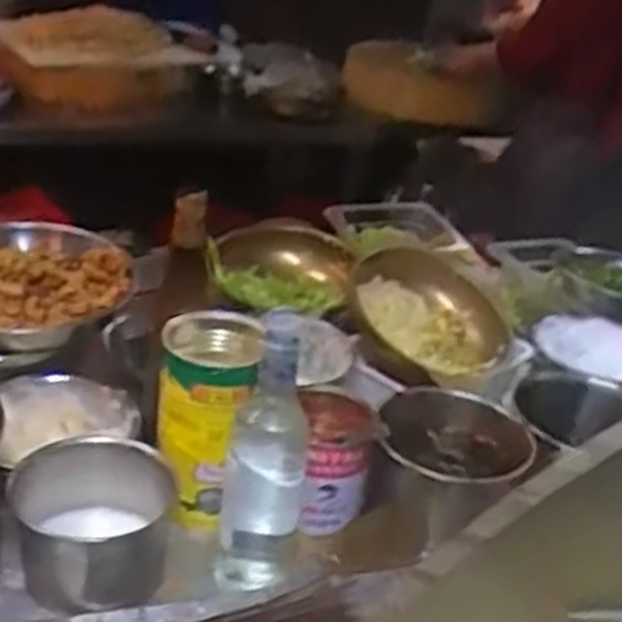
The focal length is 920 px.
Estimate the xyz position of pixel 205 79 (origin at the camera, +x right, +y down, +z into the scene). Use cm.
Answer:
(-20.9, -45.4, 186.0)

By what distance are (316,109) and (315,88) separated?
0.417ft

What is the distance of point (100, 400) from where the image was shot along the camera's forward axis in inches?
37.52

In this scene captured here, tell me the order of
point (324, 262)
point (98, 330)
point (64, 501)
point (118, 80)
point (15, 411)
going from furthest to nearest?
point (118, 80) → point (324, 262) → point (98, 330) → point (15, 411) → point (64, 501)

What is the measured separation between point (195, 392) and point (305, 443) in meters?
0.10

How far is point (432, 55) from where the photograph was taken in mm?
2236

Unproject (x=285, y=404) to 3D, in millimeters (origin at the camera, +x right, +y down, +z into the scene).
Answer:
(-21, 77, 753)

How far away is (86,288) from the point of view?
1044 millimetres

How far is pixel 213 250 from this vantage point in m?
1.19

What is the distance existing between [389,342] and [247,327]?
26.8 centimetres

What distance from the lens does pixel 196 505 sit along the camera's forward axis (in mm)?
843

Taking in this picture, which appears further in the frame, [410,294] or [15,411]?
[410,294]

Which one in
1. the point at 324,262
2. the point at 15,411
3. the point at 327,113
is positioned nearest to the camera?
the point at 15,411

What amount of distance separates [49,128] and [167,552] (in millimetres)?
1194

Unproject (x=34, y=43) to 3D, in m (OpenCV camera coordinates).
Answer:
(-0.532, -0.511, 1.807)

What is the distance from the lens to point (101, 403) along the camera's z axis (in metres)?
0.95

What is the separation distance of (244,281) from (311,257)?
9.8cm

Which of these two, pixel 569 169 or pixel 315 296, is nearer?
pixel 315 296

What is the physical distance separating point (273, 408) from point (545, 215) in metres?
1.25

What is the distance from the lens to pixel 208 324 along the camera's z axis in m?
0.86

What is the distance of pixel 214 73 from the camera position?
1.95 m

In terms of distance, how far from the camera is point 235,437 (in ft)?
2.56

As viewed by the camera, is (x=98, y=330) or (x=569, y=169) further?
(x=569, y=169)
